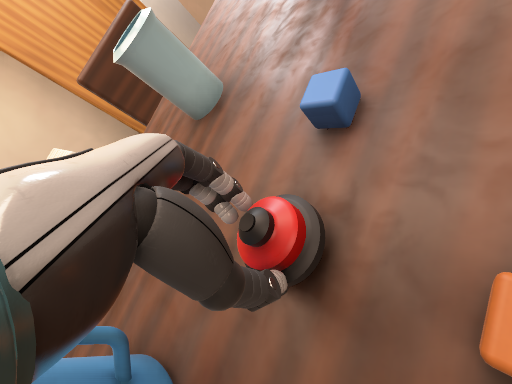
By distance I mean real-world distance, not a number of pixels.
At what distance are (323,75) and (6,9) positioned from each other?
6.130ft

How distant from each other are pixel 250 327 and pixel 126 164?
154mm

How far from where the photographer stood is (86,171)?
67 mm

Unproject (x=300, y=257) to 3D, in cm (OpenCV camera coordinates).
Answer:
(2.8, 4.2, 15.5)

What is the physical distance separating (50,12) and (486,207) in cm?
200.9

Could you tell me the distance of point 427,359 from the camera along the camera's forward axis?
11.6 cm

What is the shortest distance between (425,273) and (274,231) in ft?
0.278

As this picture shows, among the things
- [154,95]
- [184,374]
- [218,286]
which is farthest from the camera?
[154,95]

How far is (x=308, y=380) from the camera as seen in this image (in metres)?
0.144

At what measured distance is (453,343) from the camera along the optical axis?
0.113 m

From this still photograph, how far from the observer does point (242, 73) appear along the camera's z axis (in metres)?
0.357

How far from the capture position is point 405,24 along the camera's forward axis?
20.5cm

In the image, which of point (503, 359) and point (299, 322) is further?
point (299, 322)

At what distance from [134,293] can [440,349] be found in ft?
1.007

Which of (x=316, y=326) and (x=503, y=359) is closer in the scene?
(x=503, y=359)

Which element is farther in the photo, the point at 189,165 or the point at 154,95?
the point at 154,95

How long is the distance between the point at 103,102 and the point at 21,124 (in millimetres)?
477

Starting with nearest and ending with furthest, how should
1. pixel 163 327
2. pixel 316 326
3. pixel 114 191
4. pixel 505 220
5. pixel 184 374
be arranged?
1. pixel 114 191
2. pixel 505 220
3. pixel 316 326
4. pixel 184 374
5. pixel 163 327

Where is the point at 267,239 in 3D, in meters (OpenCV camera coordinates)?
(0.007, 0.030, 0.153)

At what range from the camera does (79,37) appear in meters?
1.437

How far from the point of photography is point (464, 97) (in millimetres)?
153

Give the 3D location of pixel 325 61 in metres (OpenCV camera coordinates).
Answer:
(0.072, -0.135, 0.251)

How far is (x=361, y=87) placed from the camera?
20.8cm
